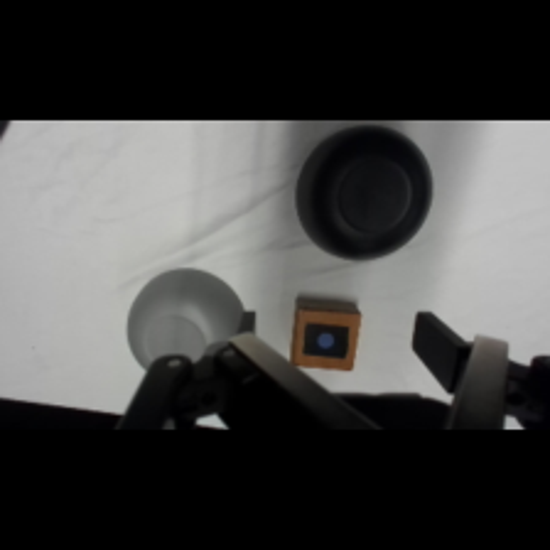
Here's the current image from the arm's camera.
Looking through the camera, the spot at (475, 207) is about 0.404 meters away.
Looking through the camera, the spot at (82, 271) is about 0.438 meters away.
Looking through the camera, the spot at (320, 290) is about 0.438 meters away.
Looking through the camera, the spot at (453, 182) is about 0.397 meters away.
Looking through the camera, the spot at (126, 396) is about 0.491 meters away.
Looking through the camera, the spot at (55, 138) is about 0.393 meters away.
